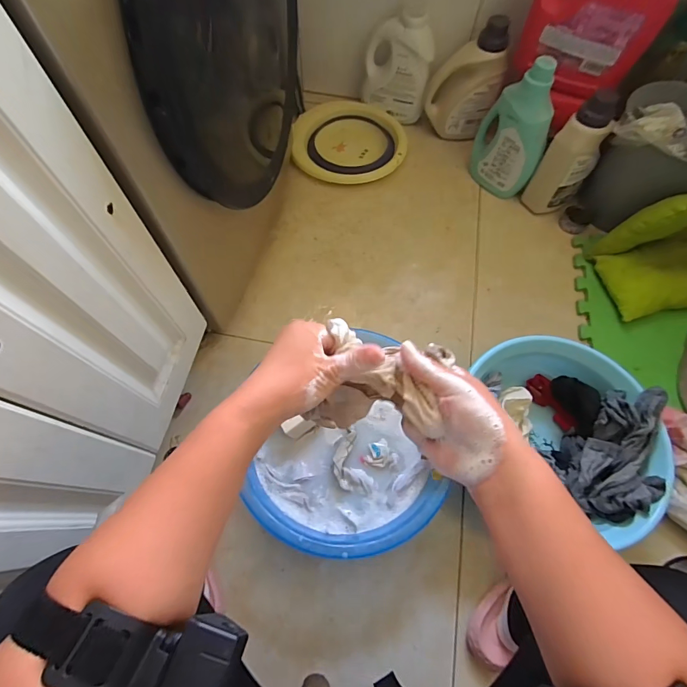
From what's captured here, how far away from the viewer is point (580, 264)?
3.053 ft

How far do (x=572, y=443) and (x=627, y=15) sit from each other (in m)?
0.832

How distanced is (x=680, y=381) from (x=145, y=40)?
107.2 cm

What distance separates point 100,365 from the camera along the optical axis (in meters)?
0.460

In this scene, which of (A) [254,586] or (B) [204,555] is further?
(A) [254,586]

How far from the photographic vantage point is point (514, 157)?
36.51 inches

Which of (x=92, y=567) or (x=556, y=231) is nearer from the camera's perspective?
(x=92, y=567)

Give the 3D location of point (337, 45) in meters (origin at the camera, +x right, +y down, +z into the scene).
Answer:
(-0.015, -0.798, 1.032)

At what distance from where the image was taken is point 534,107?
83.2 cm

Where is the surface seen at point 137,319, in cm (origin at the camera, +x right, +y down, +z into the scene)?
(-27.7, -3.3, 51.9)

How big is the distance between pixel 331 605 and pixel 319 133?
111.7 centimetres

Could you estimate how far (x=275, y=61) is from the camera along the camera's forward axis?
0.771 metres

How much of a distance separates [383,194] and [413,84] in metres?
0.336

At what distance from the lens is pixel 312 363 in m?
0.293

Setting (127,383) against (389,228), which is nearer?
(127,383)

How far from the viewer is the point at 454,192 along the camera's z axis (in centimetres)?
103.5

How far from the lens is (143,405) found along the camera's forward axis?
0.553 m

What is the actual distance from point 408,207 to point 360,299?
294mm

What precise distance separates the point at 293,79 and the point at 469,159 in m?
0.539

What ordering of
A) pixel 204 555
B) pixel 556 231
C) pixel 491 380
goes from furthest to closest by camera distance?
pixel 556 231 > pixel 491 380 > pixel 204 555

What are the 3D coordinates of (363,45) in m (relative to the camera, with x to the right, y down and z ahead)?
(0.052, -0.787, 1.019)

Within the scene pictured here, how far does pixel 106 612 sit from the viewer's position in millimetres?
200

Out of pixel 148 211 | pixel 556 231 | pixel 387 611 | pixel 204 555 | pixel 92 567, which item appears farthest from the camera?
pixel 556 231
